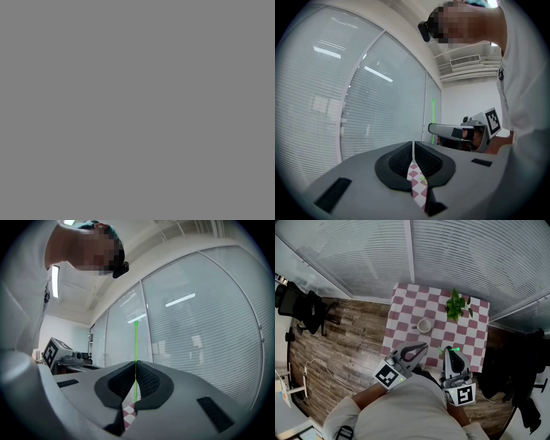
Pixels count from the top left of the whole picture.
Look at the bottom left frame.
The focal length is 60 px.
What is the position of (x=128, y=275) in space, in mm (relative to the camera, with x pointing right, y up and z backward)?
(-245, 1324, -1345)

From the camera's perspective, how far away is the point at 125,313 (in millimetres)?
1002

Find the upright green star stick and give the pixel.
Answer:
[136, 349]

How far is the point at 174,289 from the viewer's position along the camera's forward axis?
1.886 feet

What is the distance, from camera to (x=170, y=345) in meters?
0.510

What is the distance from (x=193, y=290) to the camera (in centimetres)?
44.0

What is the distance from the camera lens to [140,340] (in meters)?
0.710

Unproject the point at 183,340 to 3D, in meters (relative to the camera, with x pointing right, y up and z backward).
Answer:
(0.363, -0.092, -0.451)

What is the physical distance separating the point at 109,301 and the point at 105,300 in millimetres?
382

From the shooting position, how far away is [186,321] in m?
0.461

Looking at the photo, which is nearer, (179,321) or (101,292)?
(179,321)

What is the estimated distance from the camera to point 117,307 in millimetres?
1224

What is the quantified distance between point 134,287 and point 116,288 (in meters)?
0.763

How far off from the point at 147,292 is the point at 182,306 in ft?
1.687

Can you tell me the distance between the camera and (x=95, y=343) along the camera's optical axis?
1.686m

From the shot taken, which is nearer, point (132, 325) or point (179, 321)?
point (179, 321)

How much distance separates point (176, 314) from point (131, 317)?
57.7cm

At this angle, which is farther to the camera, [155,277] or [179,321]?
[155,277]
